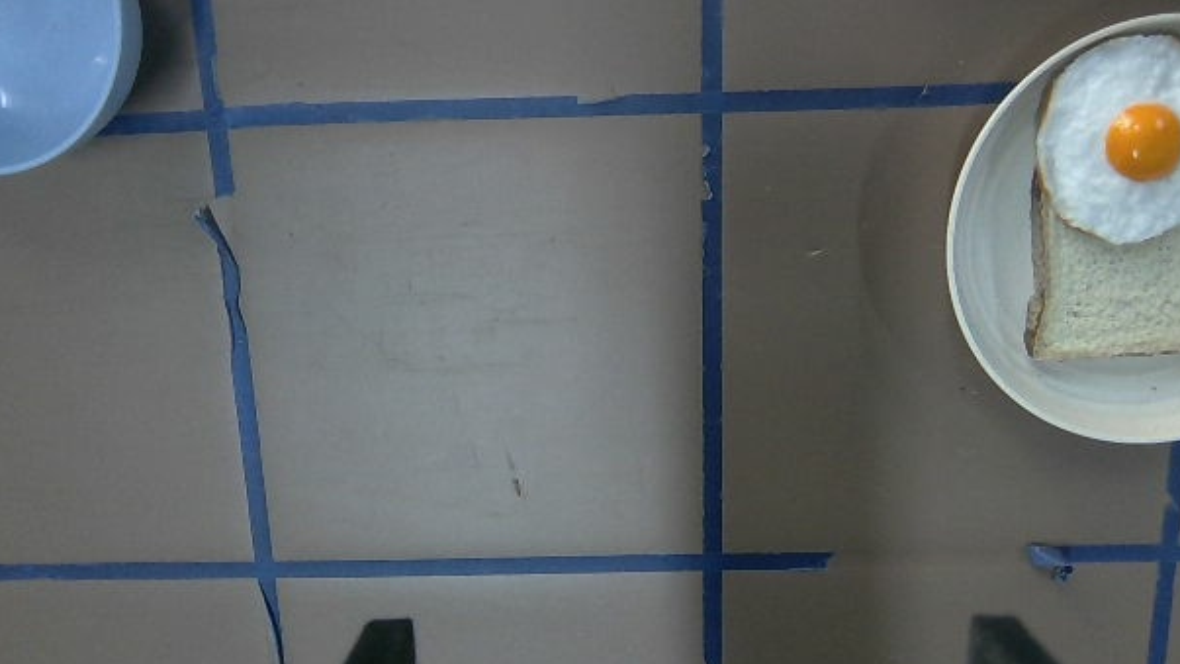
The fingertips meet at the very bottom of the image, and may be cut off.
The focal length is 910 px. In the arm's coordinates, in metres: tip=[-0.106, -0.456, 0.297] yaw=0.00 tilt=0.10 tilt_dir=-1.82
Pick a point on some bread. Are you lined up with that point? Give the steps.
Bread: at (1159, 296)
Going straight down, the gripper lands at: (652, 308)
Offset right in the picture ≈ 0.243 m
Offset up in the picture ≈ 0.009 m
Picture right, in the arm's axes = (cos(yaw), sin(yaw)) = (cos(0.00), sin(0.00)) = (1.000, 0.000)
Picture up, in the arm's axes = (-sin(yaw), cos(yaw)) = (0.000, 1.000)
Move = offset right × picture right + offset up × picture up = 0.243 × (1.000, 0.000) + 0.009 × (0.000, 1.000) = (0.243, 0.009) m
Goal = tip + move = (-0.106, -0.456) + (0.243, 0.009) = (0.137, -0.447) m
Distance to move = √(0.243² + 0.009²) = 0.243 m
Lined up (within 0.02 m)? 0.243 ≥ 0.02, so no
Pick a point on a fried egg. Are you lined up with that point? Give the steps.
Fried egg: at (1137, 130)
Going straight down, the gripper lands at: (652, 308)
Offset right in the picture ≈ 0.217 m
Offset up in the picture ≈ 0.088 m
Picture right, in the arm's axes = (cos(yaw), sin(yaw)) = (cos(0.00), sin(0.00)) = (1.000, 0.000)
Picture up, in the arm's axes = (-sin(yaw), cos(yaw)) = (0.000, 1.000)
Move = offset right × picture right + offset up × picture up = 0.217 × (1.000, 0.000) + 0.088 × (0.000, 1.000) = (0.217, 0.088) m
Goal = tip + move = (-0.106, -0.456) + (0.217, 0.088) = (0.111, -0.368) m
Distance to move = √(0.217² + 0.088²) = 0.234 m
Lined up (within 0.02 m)? 0.234 ≥ 0.02, so no
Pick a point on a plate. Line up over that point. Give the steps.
Plate: at (1167, 398)
Going straight down, the gripper lands at: (652, 308)
Offset right in the picture ≈ 0.259 m
Offset up in the picture ≈ -0.045 m
Picture right, in the arm's axes = (cos(yaw), sin(yaw)) = (cos(0.00), sin(0.00)) = (1.000, 0.000)
Picture up, in the arm's axes = (-sin(yaw), cos(yaw)) = (0.000, 1.000)
Move = offset right × picture right + offset up × picture up = 0.259 × (1.000, 0.000) + (-0.045) × (0.000, 1.000) = (0.259, -0.045) m
Goal = tip + move = (-0.106, -0.456) + (0.259, -0.045) = (0.153, -0.501) m
Distance to move = √(0.259² + (-0.045)²) = 0.263 m
Lined up already (within 0.02 m)? 0.263 ≥ 0.02, so no
